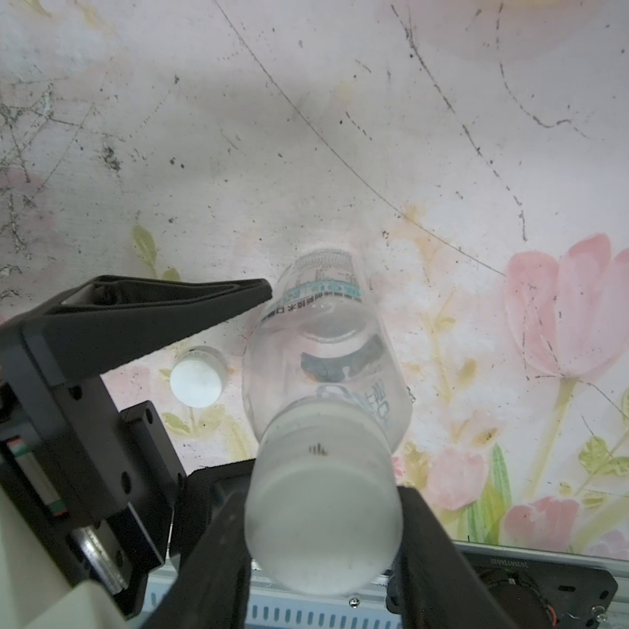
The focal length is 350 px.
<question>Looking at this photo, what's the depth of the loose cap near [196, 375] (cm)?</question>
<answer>Around 25.9 cm.</answer>
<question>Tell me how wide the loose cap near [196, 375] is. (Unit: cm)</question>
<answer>Probably around 3.9 cm.</answer>
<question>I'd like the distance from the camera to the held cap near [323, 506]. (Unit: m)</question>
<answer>Looks like 0.082 m.</answer>
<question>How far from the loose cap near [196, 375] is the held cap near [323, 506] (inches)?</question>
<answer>I get 7.9 in.</answer>
